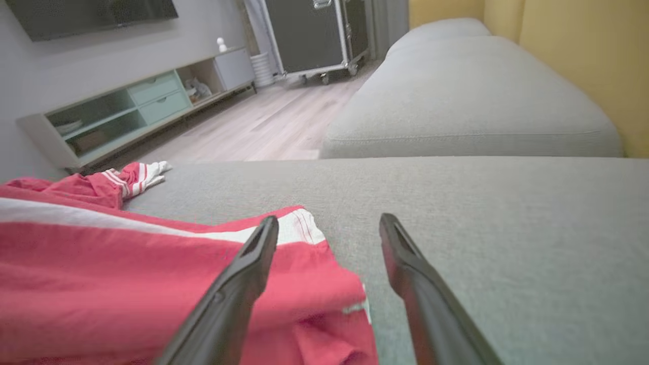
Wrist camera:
The depth of the spot at pixel (204, 87) is 2.51 m.
The depth of the spot at pixel (243, 14) is 2.88 m.
The depth of the spot at pixel (386, 15) is 2.96 m.
The estimated depth of the spot at pixel (213, 42) from the camera is 2.76 m.
From the viewpoint of this photo, the spot at pixel (471, 69) is 0.66 m away.
The distance from the camera to the spot at pixel (227, 219) exceeds that to the spot at pixel (588, 346) by 0.16 m.
